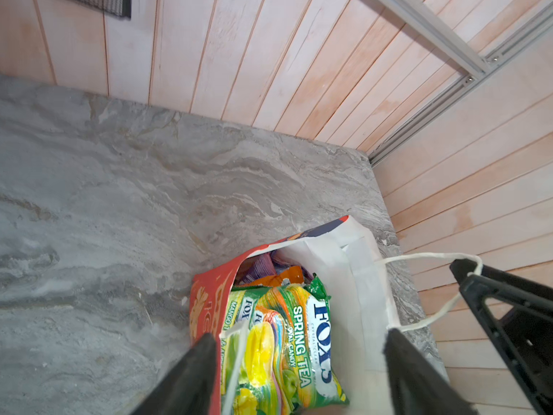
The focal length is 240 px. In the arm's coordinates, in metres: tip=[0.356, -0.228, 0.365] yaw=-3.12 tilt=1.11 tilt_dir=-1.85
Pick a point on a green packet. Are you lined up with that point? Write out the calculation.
Green packet: at (289, 379)
Where the gripper would land if lowered straight down: (172, 364)
Error right in the image ≈ 0.088 m
Error up in the image ≈ -0.016 m
Image right, in the arm's axes = (cos(yaw), sin(yaw)) = (cos(-3.12), sin(-3.12)) = (-1.000, -0.022)
Image up, in the arm's axes = (-sin(yaw), cos(yaw)) = (0.022, -1.000)
Move = error right * image right + error up * image up = 0.088 * (-1.000, -0.022) + (-0.016) * (0.022, -1.000) = (-0.088, 0.014) m
New position = tip + move = (0.356, -0.228) + (-0.088, 0.014) = (0.268, -0.214) m
Distance to move = sqrt((-0.088)^2 + 0.014^2) = 0.089 m
Lined up (within 0.02 m)? 0.089 >= 0.02, so no
